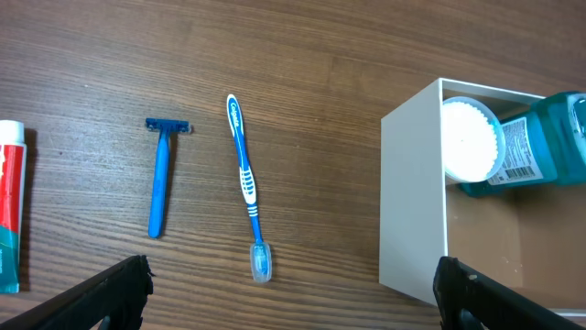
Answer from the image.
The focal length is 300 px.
Q1. If the blue toothbrush seen at (261, 262) were spun around to face directly away from the red-and-white toothpaste tube seen at (13, 147), which side of the picture would it be facing, right or left?
1) right 2) left
A1. 1

Q2. To push the bottle seen at (544, 132) away from the blue toothbrush seen at (261, 262), should I put my hand on the left or right side of the bottle seen at (544, 132), as seen from the camera?
1) right 2) left
A2. 2

Q3. From the camera's view, is it false that the red-and-white toothpaste tube seen at (13, 147) is to the right of the gripper?
1) no 2) yes
A3. 2

Q4. Which way should the gripper move sideways to back away from the bottle seen at (544, 132), right or left, from the camera's view?
1) left 2) right
A4. 1

